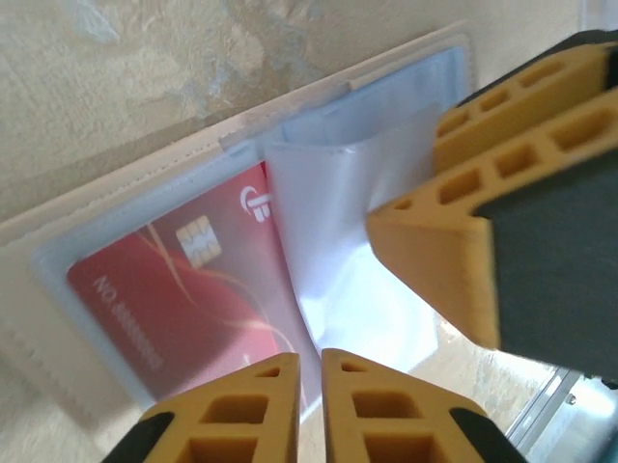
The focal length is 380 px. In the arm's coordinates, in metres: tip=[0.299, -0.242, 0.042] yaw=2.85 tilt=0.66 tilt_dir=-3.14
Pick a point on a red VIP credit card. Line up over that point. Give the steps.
Red VIP credit card: at (189, 294)
Going straight down, the gripper lands at: (258, 324)
Offset right in the image ≈ -0.019 m
Offset up in the image ≈ 0.015 m
Image right, in the arm's axes = (cos(yaw), sin(yaw)) = (cos(2.85), sin(2.85)) = (-0.958, 0.287)
Image up, in the arm's axes = (-sin(yaw), cos(yaw)) = (-0.287, -0.958)
Move = offset right * image right + offset up * image up = -0.019 * (-0.958, 0.287) + 0.015 * (-0.287, -0.958) = (0.014, -0.020) m
Target = tip + move = (0.299, -0.242) + (0.014, -0.020) = (0.313, -0.262) m
Length of the move = sqrt(0.014^2 + (-0.020)^2) = 0.024 m
Already lined up (within 0.02 m)? 0.024 >= 0.02, so no
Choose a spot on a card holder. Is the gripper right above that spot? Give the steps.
Card holder: at (50, 338)
Going straight down, the gripper lands at: (258, 324)
Offset right in the image ≈ -0.051 m
Offset up in the image ≈ 0.013 m (measured parallel to the ground, though from here the point appears below the landing spot)
Image right, in the arm's axes = (cos(yaw), sin(yaw)) = (cos(2.85), sin(2.85)) = (-0.958, 0.287)
Image up, in the arm's axes = (-sin(yaw), cos(yaw)) = (-0.287, -0.958)
Move = offset right * image right + offset up * image up = -0.051 * (-0.958, 0.287) + 0.013 * (-0.287, -0.958) = (0.045, -0.027) m
Target = tip + move = (0.299, -0.242) + (0.045, -0.027) = (0.344, -0.269) m
Length of the move = sqrt(0.045^2 + (-0.027)^2) = 0.052 m
Lined up (within 0.02 m)? 0.052 >= 0.02, so no
